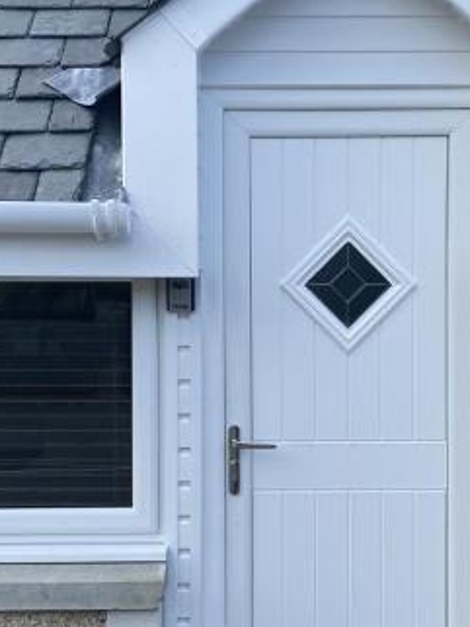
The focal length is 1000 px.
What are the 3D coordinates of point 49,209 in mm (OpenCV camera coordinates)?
(-729, -406, 4005)

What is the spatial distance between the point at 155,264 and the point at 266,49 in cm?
111

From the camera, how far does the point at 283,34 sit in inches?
176

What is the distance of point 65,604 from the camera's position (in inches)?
162

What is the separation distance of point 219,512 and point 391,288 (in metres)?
1.26

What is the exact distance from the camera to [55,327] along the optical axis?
4.40m

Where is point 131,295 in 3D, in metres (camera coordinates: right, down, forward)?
(-0.45, -0.07, 4.39)

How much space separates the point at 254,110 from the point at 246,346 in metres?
1.05

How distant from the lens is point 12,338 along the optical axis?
14.4 feet

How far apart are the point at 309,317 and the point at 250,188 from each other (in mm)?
630

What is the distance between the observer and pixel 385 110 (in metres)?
4.45

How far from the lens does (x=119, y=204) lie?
13.1ft

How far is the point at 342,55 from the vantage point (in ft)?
14.6

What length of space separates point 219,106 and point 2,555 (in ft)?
7.10

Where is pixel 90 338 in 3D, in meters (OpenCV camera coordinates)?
(-0.63, 0.11, 4.40)

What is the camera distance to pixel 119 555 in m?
4.32

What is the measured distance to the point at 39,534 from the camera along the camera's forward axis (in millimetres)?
4371
